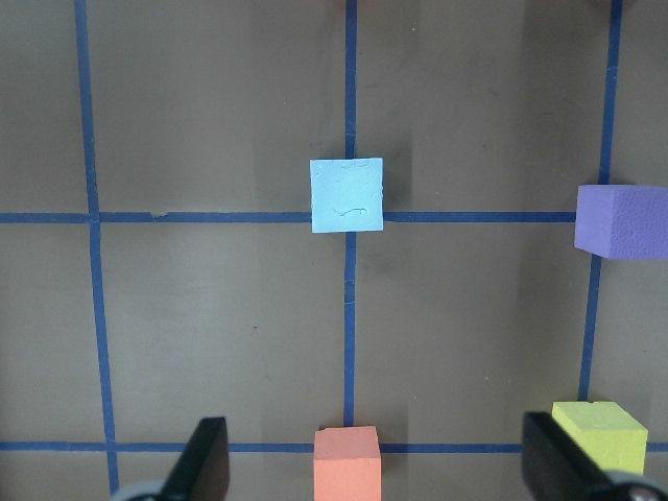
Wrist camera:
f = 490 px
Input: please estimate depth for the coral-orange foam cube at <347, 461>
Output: 0.431 m
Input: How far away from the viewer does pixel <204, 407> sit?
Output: 0.490 m
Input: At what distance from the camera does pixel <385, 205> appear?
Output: 0.457 m
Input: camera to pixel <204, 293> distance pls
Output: 0.471 m
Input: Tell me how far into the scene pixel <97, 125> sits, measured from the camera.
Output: 0.447 m
